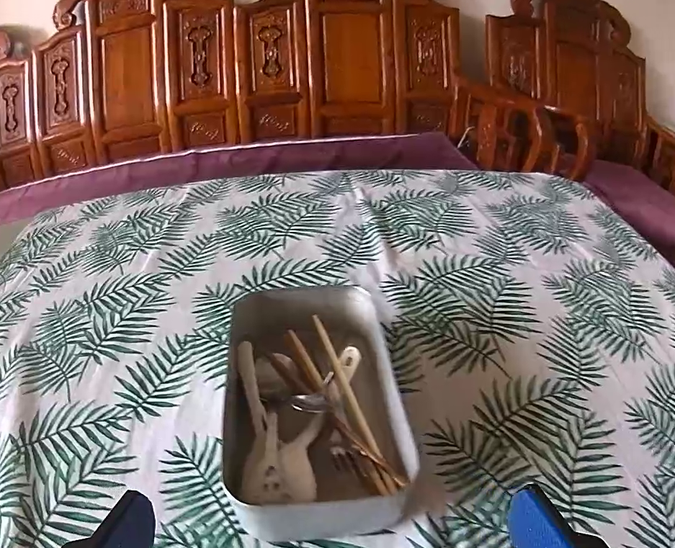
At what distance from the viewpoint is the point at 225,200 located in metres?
0.70

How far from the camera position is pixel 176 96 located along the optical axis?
50.36 inches

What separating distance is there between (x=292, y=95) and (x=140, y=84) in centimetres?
49.3

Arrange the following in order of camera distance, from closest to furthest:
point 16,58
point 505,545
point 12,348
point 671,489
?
point 505,545 → point 671,489 → point 12,348 → point 16,58

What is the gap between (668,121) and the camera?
4.830 feet

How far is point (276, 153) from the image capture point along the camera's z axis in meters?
1.23

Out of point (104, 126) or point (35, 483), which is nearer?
point (35, 483)

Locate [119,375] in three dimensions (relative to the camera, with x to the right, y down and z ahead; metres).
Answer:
(-0.208, 0.089, 0.379)

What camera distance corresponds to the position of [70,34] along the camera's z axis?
45.06 inches

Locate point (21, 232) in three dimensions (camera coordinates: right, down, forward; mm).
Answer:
(-572, -107, 664)

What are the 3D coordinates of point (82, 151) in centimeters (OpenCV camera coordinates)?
(-84.4, -45.7, 129.0)

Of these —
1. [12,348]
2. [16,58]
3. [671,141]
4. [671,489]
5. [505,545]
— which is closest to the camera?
[505,545]

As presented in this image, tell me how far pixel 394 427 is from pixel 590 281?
0.38 metres

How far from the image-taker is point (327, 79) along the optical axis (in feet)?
4.33

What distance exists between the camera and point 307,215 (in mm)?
642

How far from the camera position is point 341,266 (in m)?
0.53

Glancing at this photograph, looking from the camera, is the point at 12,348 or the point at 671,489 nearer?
the point at 671,489

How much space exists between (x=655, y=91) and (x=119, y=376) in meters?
2.07

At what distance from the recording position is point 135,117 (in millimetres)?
1284

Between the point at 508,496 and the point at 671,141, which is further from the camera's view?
the point at 671,141

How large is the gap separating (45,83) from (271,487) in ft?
5.16

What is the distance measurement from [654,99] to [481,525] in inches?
76.95

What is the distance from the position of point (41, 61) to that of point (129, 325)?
135.4 centimetres
